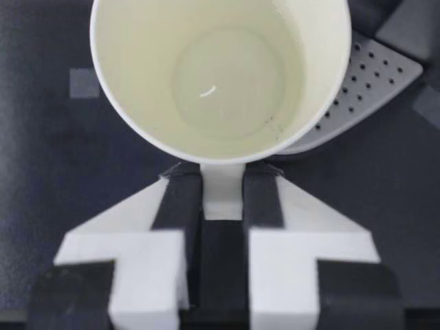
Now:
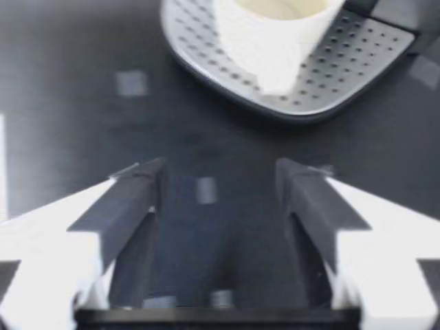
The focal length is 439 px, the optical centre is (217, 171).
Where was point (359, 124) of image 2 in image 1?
[344, 162]
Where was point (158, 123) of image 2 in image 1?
[110, 135]
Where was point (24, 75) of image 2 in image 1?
out of view
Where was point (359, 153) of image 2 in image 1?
[339, 196]
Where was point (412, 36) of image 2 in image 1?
[421, 68]
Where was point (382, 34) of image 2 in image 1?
[385, 62]
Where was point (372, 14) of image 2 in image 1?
[378, 36]
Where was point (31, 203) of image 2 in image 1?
out of view
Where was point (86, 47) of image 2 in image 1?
[33, 33]
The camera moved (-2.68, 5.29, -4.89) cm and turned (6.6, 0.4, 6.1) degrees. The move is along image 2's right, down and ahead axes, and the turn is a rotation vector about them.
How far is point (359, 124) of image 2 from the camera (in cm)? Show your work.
Match in image 1: (344, 162)
Lens distortion: small
Without the rotation = (344, 162) rotated by (-6.6, -0.4, -6.1) degrees = (342, 199)
Shift in y = 199 − 124 = 75 px
Pixels from centre = 199 − 171 = 28 px
Depth = (focal length × move down − pixels from centre × move ahead) / shift = (439 × 5.29 − 28 × (-4.89)) / 75 = (2322.31 − (-136.92)) / 75 = 2459.23 / 75 = 32.8 cm
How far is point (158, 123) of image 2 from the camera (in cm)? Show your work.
Match in image 1: (110, 135)
Lens distortion: small
Without the rotation = (110, 135) rotated by (-6.6, -0.4, -6.1) degrees = (106, 197)
Shift in y = 197 − 123 = 74 px
Pixels from centre = 197 − 171 = 26 px
Depth = (focal length × move down − pixels from centre × move ahead) / shift = (439 × 5.29 − 26 × (-4.89)) / 74 = (2322.31 − (-127.14)) / 74 = 2449.45 / 74 = 33.1 cm
